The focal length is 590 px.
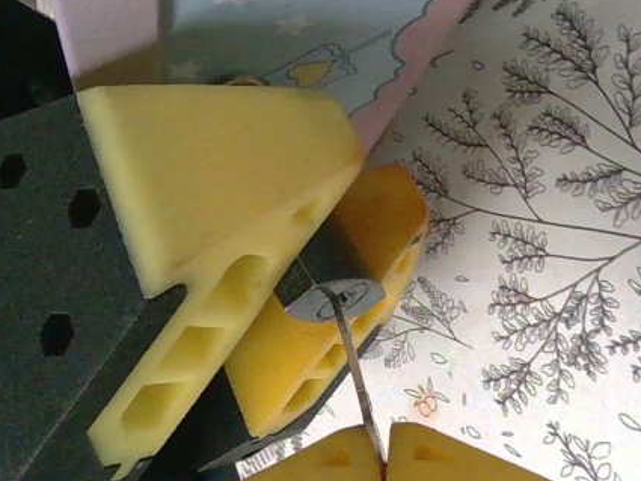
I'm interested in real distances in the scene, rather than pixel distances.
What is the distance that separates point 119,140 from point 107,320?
2.4cm

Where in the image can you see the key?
(355, 374)

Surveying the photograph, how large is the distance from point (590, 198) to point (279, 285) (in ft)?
0.256

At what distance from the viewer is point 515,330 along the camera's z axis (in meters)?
0.154

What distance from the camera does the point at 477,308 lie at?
16.5 cm

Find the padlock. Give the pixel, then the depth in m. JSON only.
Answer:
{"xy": [328, 276], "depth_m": 0.104}

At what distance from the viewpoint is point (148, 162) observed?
81 millimetres

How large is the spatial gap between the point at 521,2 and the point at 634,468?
0.116m

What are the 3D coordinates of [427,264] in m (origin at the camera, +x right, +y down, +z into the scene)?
(0.033, 0.007, 0.181)

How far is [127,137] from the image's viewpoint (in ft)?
0.268

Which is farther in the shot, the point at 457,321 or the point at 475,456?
the point at 457,321

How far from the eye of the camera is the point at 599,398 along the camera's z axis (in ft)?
0.443

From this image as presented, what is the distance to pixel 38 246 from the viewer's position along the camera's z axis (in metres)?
0.086

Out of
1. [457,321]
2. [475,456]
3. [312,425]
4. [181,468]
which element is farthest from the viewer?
[312,425]

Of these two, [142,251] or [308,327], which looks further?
[308,327]

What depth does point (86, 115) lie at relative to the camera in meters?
0.083

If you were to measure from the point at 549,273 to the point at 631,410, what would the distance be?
0.037 metres

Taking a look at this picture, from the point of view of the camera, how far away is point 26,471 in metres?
0.084

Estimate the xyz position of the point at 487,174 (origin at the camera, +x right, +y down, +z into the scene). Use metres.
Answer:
(0.046, -0.018, 0.159)
